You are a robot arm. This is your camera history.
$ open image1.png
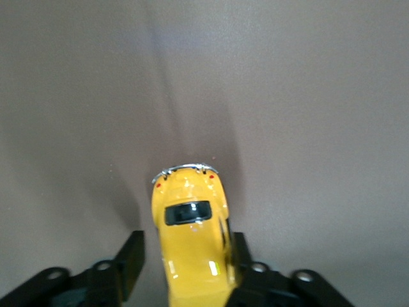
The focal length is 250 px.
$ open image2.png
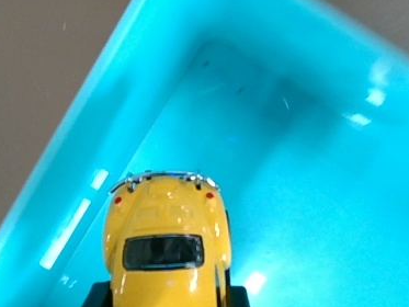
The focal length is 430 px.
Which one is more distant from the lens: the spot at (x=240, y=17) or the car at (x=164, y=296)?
spot at (x=240, y=17)

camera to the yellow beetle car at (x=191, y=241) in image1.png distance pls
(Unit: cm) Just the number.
13

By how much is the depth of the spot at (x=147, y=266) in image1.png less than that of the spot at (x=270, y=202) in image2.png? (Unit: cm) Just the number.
7

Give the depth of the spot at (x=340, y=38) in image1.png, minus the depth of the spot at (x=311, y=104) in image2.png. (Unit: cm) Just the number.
-8

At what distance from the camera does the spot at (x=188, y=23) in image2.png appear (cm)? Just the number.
20

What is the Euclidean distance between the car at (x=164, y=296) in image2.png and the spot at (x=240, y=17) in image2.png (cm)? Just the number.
13

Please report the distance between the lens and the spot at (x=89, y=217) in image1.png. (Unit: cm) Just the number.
17

